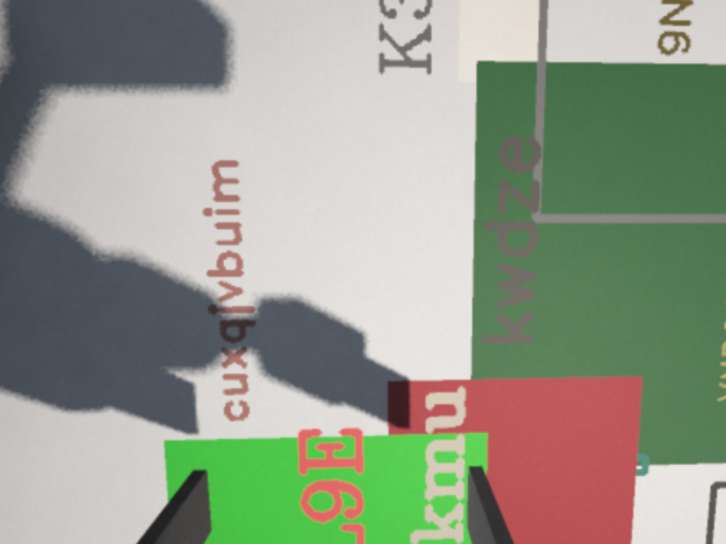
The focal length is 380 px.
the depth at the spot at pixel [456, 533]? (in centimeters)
17.4cm
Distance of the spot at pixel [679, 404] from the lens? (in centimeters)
16.4cm
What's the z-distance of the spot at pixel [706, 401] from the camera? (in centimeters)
16.4cm
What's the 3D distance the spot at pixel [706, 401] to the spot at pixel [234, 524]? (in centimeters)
22.8cm
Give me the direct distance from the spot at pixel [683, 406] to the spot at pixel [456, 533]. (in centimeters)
12.2cm
